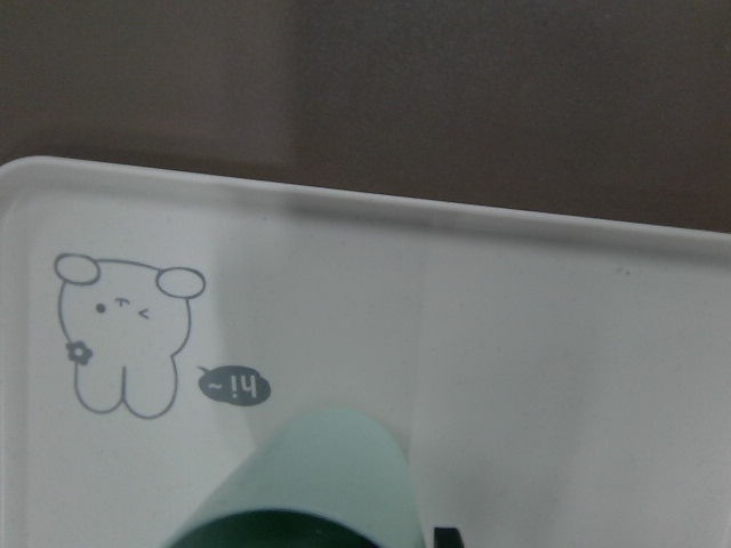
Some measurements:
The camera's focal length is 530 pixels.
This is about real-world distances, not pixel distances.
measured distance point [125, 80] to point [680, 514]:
26.8 cm.
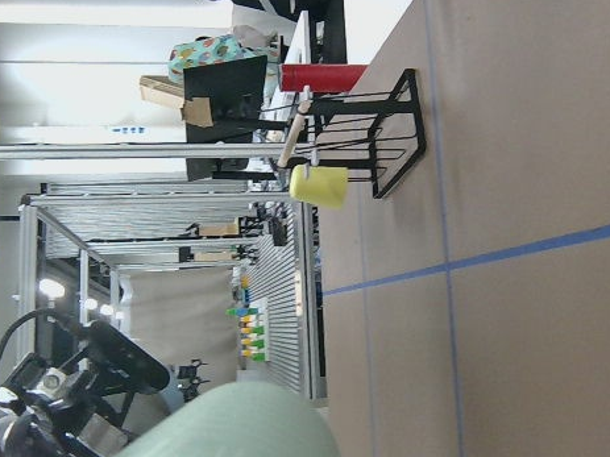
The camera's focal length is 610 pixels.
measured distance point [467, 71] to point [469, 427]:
37.7 cm.
